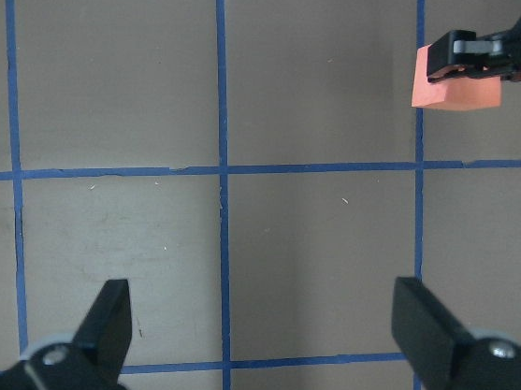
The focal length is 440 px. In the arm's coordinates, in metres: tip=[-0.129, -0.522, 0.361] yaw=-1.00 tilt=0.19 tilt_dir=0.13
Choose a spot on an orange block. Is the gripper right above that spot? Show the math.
Orange block: pixel (463, 93)
Where the gripper would land: (220, 205)
Offset right in the image ≈ 0.217 m
Offset up in the image ≈ 0.110 m
Image right, in the arm's axes = (cos(yaw), sin(yaw)) = (cos(-1.00), sin(-1.00)) = (0.540, -0.841)
Image up, in the arm's axes = (-sin(yaw), cos(yaw)) = (0.841, 0.540)
Move = offset right · image right + offset up · image up = 0.217 · (0.540, -0.841) + 0.110 · (0.841, 0.540) = (0.210, -0.123) m
Goal = tip + move = (-0.129, -0.522) + (0.210, -0.123) = (0.081, -0.645) m
Distance to move = √(0.210² + (-0.123)²) = 0.243 m
Lined up (within 0.02 m)? 0.243 ≥ 0.02, so no
